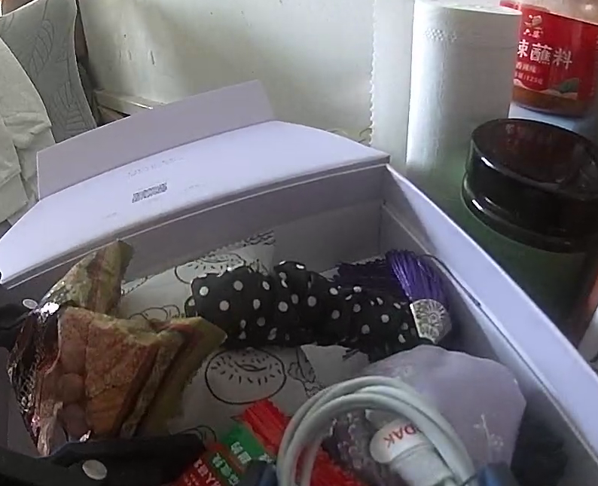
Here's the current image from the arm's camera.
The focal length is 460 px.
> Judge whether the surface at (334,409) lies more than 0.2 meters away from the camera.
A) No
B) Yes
A
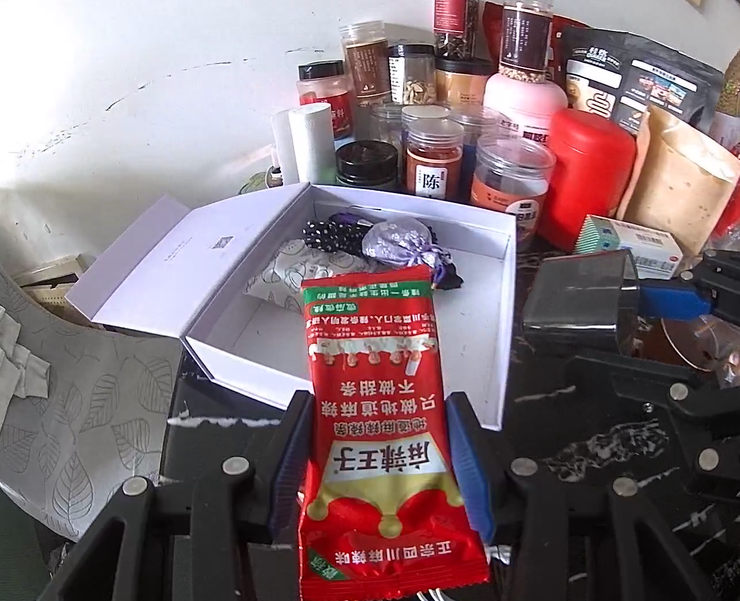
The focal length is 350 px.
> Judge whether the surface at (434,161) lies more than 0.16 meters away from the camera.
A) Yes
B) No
A
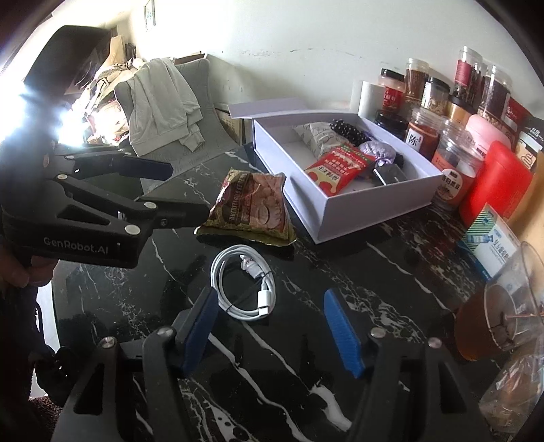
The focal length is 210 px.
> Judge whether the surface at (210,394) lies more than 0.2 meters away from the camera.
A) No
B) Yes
A
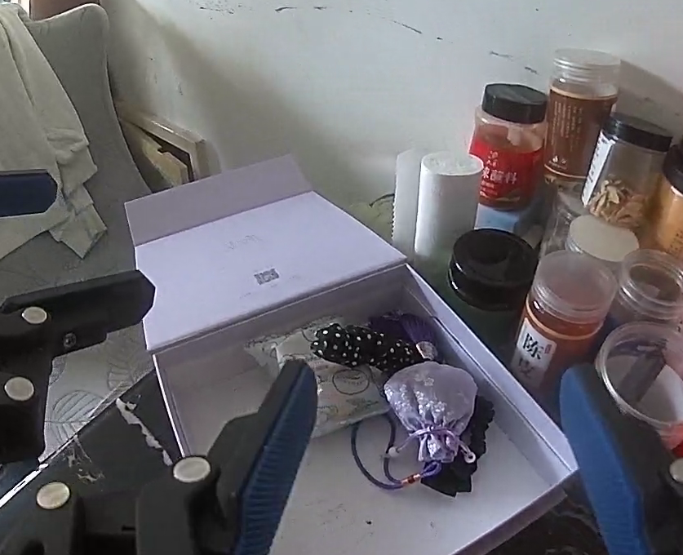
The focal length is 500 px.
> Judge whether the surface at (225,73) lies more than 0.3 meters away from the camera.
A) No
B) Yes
B
